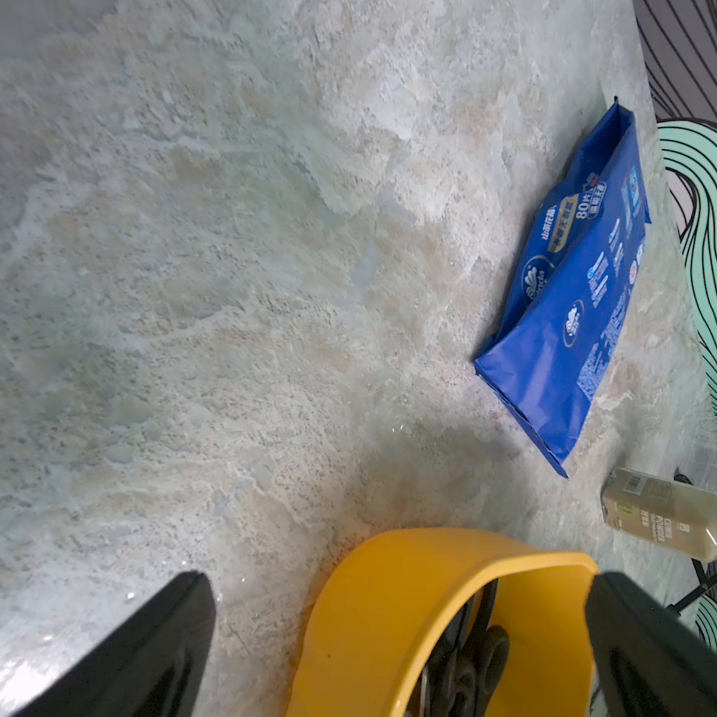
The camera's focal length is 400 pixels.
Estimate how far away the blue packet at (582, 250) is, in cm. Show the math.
Physical size ≈ 21.3 cm
Endpoints: (519, 422), (633, 115)
Size in pixels = √((633 − 519)² + (422 − 115)²) = 327 px
Depth = focal length × physical size ÷ size in pixels = 400 × 21.3 ÷ 327 = 26.1 cm
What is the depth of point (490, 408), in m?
0.246
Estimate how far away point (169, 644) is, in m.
0.078
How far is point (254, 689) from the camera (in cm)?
15.6
